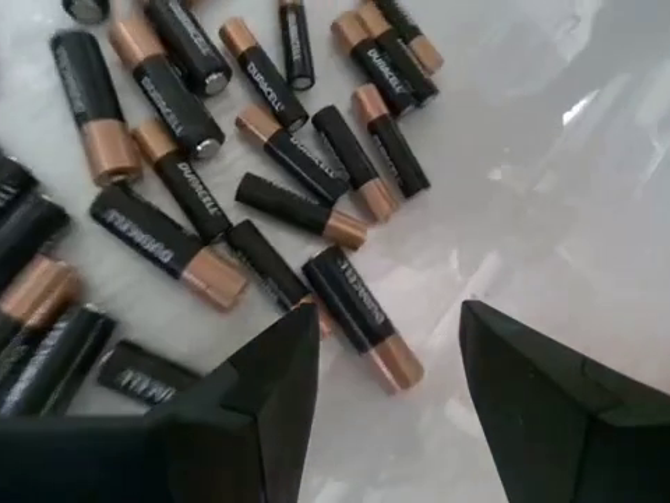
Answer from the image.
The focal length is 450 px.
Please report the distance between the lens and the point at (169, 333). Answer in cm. Approximately 13 cm.
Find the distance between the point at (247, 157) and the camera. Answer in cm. Approximately 15 cm.
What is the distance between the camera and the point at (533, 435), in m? Approximately 0.07 m.
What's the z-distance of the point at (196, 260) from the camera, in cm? Approximately 13 cm.
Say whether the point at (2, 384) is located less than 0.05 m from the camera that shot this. No.
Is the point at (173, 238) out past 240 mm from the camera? No.
